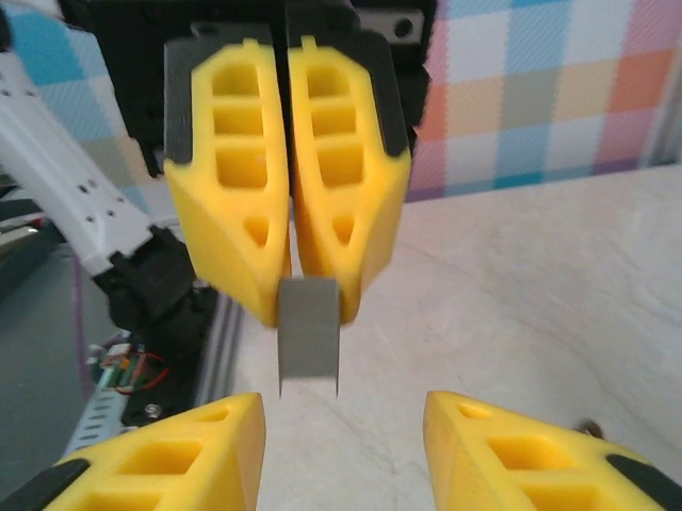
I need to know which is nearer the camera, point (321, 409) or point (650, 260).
It looks like point (321, 409) is nearer.
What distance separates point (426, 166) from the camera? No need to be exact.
Roughly 0.72 meters from the viewpoint.
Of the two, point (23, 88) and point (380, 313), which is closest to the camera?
The closer one is point (23, 88).
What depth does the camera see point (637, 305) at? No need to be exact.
0.45 meters or so.
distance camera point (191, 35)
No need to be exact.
The camera is 0.12 meters from point (191, 35).
